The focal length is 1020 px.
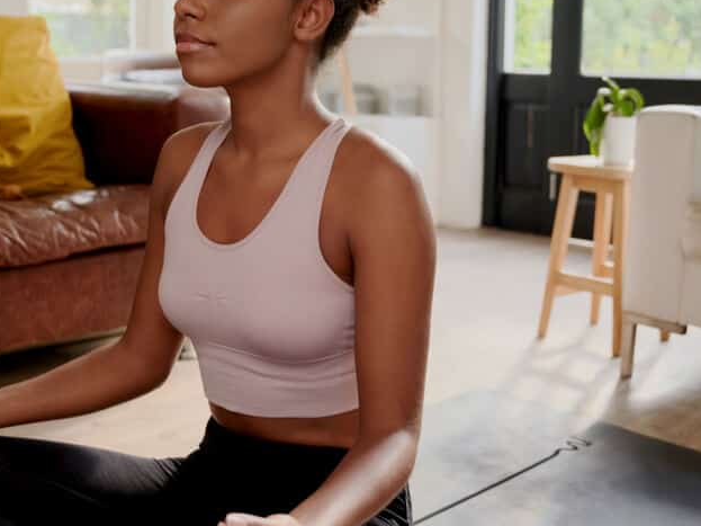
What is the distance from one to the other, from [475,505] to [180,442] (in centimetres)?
63

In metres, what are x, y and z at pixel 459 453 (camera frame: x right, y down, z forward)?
(0.21, 0.37, 2.01)

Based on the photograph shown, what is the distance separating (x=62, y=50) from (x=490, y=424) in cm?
359

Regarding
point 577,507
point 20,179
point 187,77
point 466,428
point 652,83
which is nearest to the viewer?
point 187,77

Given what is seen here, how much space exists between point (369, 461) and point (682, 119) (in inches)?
68.7

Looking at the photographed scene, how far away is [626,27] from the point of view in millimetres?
4302

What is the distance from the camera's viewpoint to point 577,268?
12.9 ft

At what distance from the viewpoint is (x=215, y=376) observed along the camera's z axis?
1111 millimetres

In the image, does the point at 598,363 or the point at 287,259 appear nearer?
the point at 287,259

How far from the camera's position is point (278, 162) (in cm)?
108

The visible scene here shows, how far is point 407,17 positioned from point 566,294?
7.17 ft

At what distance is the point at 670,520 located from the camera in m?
1.74

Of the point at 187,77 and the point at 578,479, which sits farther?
the point at 578,479

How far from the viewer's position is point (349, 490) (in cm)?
88

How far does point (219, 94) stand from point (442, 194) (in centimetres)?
212

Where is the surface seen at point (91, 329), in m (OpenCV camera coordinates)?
(-0.63, 0.16, 2.45)

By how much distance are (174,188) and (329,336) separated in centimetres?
29

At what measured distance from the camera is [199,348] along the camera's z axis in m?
1.13

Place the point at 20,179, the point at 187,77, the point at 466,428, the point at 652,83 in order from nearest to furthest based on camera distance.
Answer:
the point at 187,77
the point at 466,428
the point at 20,179
the point at 652,83

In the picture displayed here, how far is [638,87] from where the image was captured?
168 inches

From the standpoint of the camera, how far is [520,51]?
4714 mm

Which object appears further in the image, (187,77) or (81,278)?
(81,278)

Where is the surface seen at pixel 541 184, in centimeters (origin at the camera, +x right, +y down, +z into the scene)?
(86, -36, 463)
